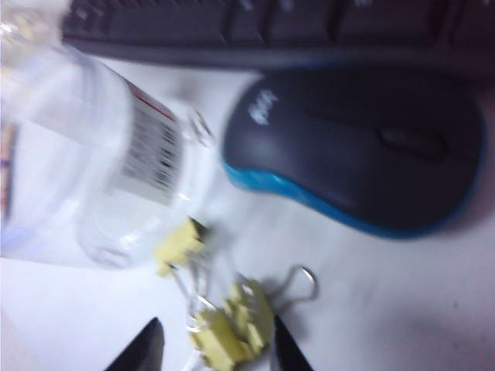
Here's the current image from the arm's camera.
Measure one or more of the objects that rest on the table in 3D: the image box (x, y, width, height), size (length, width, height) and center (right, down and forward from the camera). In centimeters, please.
- black and blue computer mouse: [222, 67, 262, 170], [8.1, 5.2, 3.7], [3.3, -1.2, 12.4] cm

